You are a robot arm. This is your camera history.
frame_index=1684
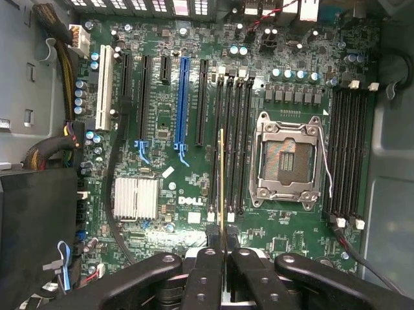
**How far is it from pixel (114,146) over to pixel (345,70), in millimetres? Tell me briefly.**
~260 mm

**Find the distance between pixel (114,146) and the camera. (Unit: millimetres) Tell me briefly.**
Roughly 261 mm.

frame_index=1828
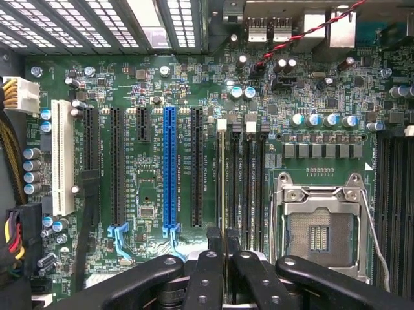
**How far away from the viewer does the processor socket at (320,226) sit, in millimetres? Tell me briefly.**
It's roughly 198 mm from the lens.

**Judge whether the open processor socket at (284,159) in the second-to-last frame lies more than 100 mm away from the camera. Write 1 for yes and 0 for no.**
1

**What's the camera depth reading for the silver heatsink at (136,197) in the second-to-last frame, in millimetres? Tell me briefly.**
It's about 270 mm away.

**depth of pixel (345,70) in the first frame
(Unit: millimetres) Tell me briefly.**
Somewhere near 274 mm.

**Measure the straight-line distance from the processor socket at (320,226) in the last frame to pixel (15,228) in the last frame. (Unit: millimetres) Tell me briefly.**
Around 219 mm.

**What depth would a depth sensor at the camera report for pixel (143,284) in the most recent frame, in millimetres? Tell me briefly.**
About 87 mm from the camera.

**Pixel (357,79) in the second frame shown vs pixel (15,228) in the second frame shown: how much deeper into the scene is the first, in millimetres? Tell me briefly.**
I'd say 28 mm.

